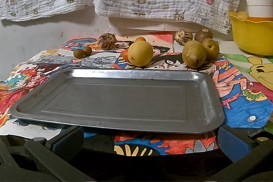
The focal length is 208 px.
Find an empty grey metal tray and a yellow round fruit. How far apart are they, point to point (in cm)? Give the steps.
Empty grey metal tray: at (206, 108), depth ≈ 27.1 cm
Yellow round fruit: at (140, 52), depth ≈ 43.6 cm
Gap across the image ≈ 13.5 cm
Depth gap = 43.6 - 27.1 = 16.5 cm
Distance = sqrt(gap across the image^2 + depth gap^2) = sqrt(13.5^2 + 16.5^2) = 21.3 cm
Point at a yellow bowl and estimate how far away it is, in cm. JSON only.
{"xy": [262, 35], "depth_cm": 45.2}
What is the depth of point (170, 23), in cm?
64.4
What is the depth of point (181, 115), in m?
0.27
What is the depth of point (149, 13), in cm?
62.6
